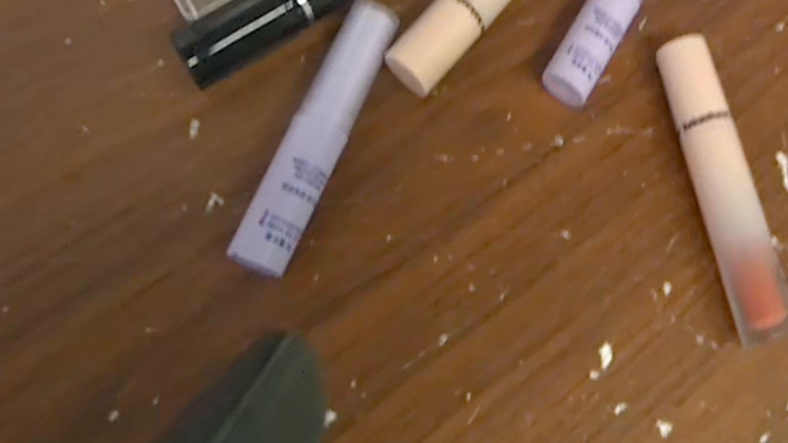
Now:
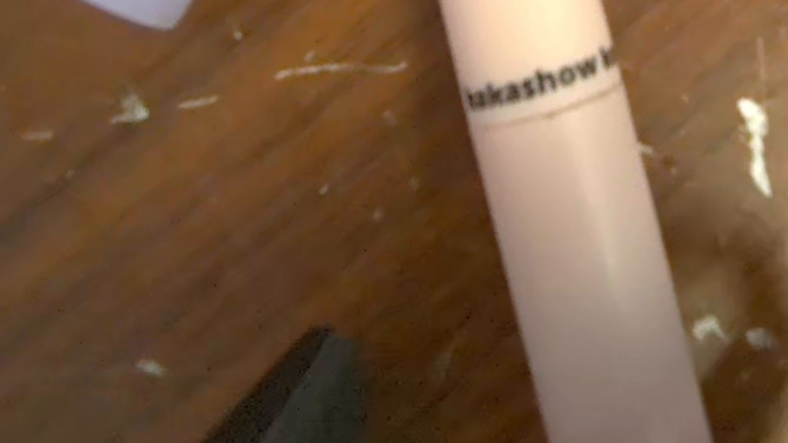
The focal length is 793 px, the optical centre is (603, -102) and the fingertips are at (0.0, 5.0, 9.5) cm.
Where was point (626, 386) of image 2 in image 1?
[744, 225]
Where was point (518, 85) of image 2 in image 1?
[700, 118]
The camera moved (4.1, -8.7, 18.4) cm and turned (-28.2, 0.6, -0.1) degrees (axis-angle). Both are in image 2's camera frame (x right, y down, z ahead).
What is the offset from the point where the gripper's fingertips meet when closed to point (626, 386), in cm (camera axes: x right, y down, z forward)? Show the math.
In image 1: (744, 225)
Lens distortion: small
Corrected for the turn = (744, 225) rotated by (28.2, -0.6, 0.1) degrees = (725, -182)
Shift in y = -182 − 386 = -568 px
Pixels from centre = -182 − (-102) = -80 px
Depth = (focal length × move down − pixels from centre × move ahead) / shift = (793 × (-8.7) − (-80) × 18.4) / (-568) = (-6899.1 − (-1472)) / (-568) = -5427.1 / (-568) = 9.6 cm
Right of the camera ≈ 0.3 cm
Down from the camera ≈ 5.5 cm
From the fingertips = (right, down, depth) − fingertips = (0.3, 5.5, 9.6) − (0.0, 5.0, 9.5) = (0.3, 0.5, 0.1) cm
Would the fingertips close on that exact spot? yes
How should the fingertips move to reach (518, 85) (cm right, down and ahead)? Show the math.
In image 1: (700, 118)
Lens distortion: small, but non-square pixels can throw off triangulation
Estimated depth ≈ 9.0 cm
Right of the camera = (x − centre x) × depth / focal length = (518 − 603) × 9.0 / 793 = -1.0 cm
Down from the camera = (y − centre y) × depth / focal length = (85 − (-102)) × 9.0 / 793 = 2.1 cm
From the fingertips = (right, down, depth) − fingertips = (-1.0, 2.1, 9.0) − (0.0, 5.0, 9.5) = (-1.0, -2.9, -0.5) cm
Would the fingertips close on that exact spot? no
